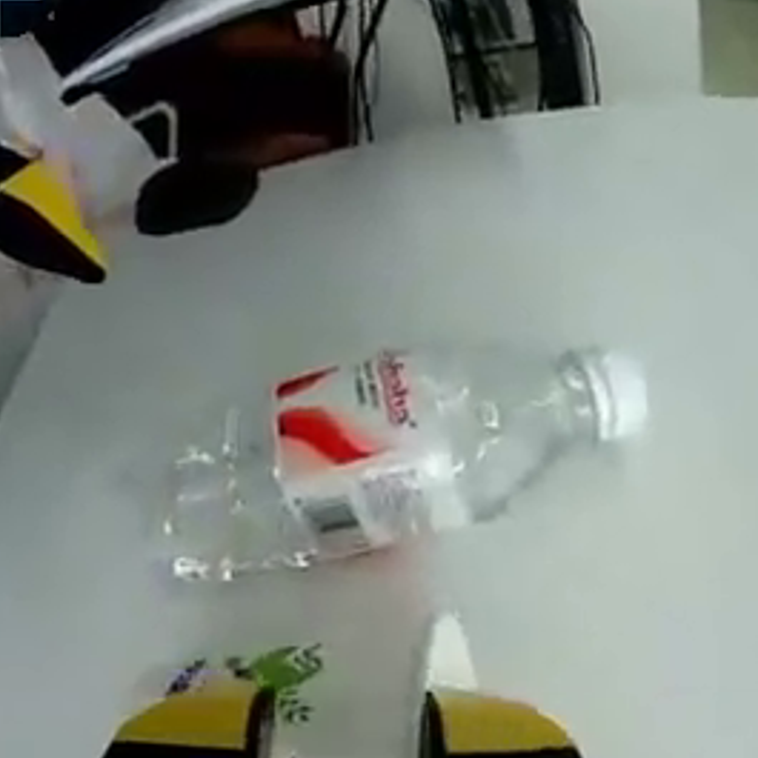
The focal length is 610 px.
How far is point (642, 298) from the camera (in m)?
0.241
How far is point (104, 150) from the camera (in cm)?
67.3
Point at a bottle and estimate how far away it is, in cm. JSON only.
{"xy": [387, 447], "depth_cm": 16.7}
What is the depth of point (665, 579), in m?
0.167
